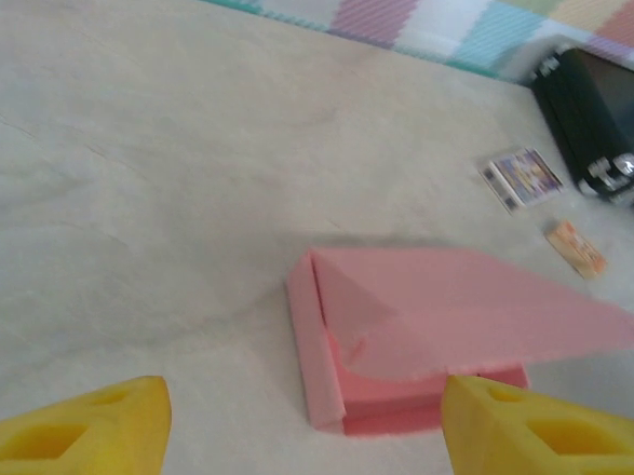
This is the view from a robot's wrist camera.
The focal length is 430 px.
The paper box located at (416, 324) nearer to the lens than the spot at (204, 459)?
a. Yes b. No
a. Yes
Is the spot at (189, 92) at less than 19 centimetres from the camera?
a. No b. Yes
a. No
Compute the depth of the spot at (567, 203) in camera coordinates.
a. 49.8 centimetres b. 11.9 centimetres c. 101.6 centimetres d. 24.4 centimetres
a. 49.8 centimetres
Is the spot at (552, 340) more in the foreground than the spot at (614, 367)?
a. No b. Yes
b. Yes
